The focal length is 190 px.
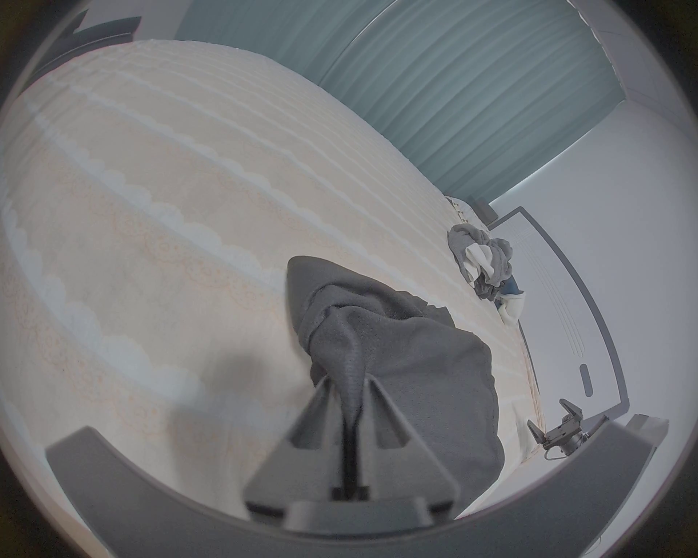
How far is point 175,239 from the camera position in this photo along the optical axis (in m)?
0.084

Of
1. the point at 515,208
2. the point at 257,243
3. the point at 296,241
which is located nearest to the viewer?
the point at 257,243

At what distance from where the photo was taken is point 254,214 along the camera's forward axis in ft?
0.419

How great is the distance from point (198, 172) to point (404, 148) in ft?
5.198

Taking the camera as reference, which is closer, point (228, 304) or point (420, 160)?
point (228, 304)

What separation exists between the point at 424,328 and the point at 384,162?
0.504m

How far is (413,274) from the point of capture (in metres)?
0.243

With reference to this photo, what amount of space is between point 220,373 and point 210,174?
14.3cm

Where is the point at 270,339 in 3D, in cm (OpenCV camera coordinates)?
(-4.3, 3.3, 9.7)

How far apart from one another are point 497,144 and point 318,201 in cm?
177.4

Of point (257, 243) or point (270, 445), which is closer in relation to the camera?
point (270, 445)

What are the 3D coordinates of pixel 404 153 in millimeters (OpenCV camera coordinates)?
(442, -992, 1292)

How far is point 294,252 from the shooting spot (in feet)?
0.446

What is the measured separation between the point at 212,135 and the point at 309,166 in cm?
11.5

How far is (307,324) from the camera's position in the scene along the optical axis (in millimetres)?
101

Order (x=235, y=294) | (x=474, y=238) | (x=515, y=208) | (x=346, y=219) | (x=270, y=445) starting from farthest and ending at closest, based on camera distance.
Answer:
(x=515, y=208) > (x=474, y=238) > (x=346, y=219) > (x=235, y=294) > (x=270, y=445)

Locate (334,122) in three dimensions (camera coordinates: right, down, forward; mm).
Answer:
(-37, -409, 407)

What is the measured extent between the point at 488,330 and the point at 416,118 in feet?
4.831

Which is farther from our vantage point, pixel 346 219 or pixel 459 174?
pixel 459 174

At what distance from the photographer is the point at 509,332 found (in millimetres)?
604

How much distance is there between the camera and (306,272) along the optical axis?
116 mm

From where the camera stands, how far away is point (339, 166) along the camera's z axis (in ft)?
0.868

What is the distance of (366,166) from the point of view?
353 millimetres
